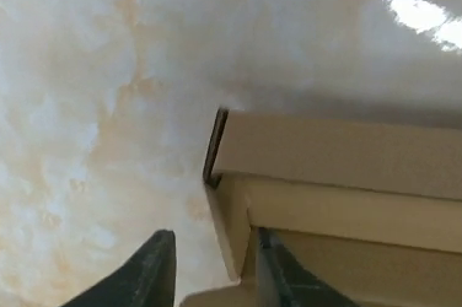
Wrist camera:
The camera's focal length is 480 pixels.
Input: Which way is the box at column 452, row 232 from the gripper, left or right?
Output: right
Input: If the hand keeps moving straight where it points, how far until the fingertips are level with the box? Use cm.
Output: 1.5 cm
